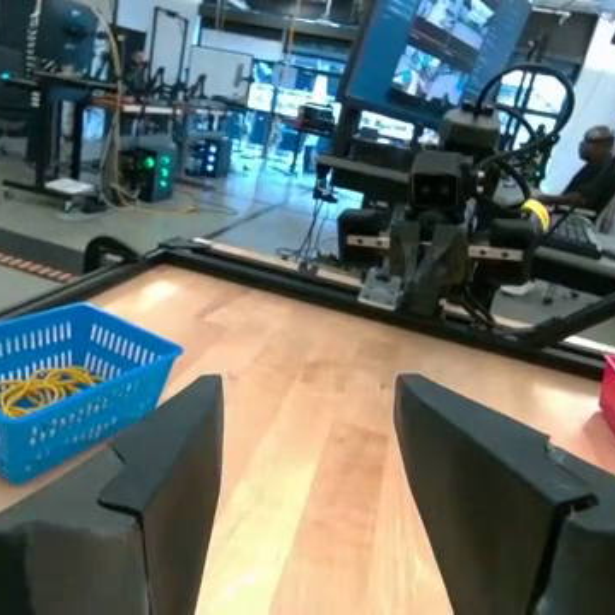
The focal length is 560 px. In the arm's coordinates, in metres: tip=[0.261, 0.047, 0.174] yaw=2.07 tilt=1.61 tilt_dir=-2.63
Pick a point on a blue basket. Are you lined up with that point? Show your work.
Blue basket: pixel (70, 335)
Spot straight below the gripper: below the image
Error right in the image ≈ -0.145 m
Error up in the image ≈ 0.326 m
Image right, in the arm's axes = (cos(yaw), sin(yaw)) = (cos(2.07), sin(2.07)) = (-0.479, 0.878)
Image up, in the arm's axes = (-sin(yaw), cos(yaw)) = (-0.878, -0.479)
Move = error right × image right + error up × image up = -0.145 × (-0.479, 0.878) + 0.326 × (-0.878, -0.479) = (-0.217, -0.283) m
Goal = tip + move = (0.261, 0.047) + (-0.217, -0.283) = (0.044, -0.236) m
Distance to move = √((-0.217)² + (-0.283)²) = 0.357 m
Lined up (within 0.02 m)? 0.357 ≥ 0.02, so no
